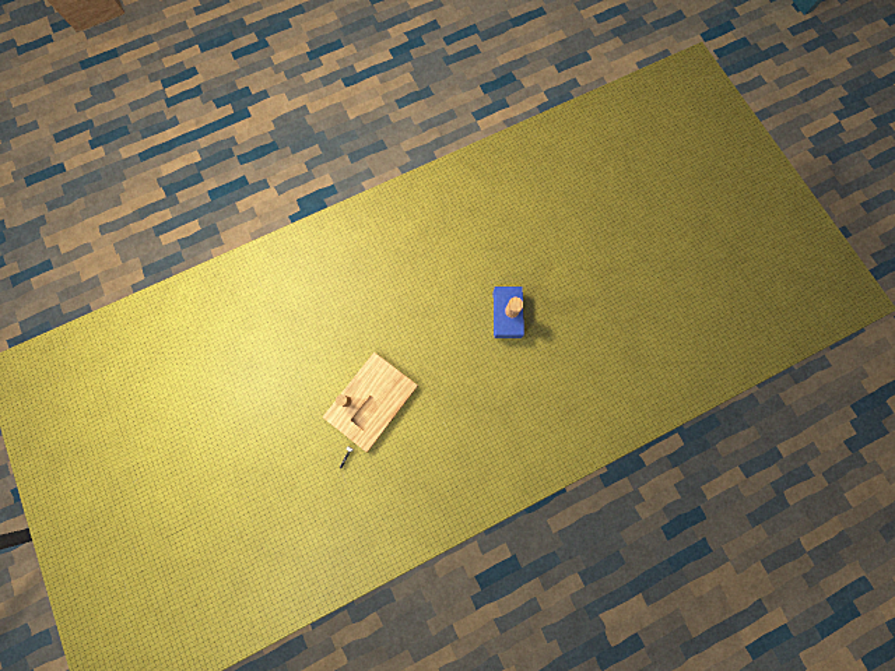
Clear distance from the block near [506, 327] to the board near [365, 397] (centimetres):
18.0
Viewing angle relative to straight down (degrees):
12
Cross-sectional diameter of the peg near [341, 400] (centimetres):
2.1
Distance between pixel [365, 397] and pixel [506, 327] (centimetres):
30.6
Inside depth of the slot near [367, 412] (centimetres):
0.9
